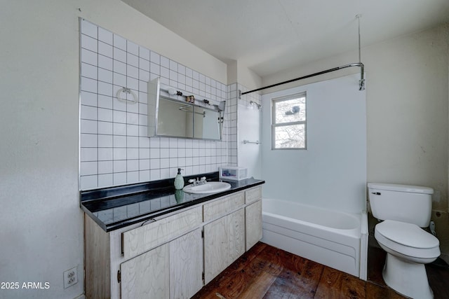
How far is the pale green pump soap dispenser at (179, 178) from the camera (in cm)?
167.8
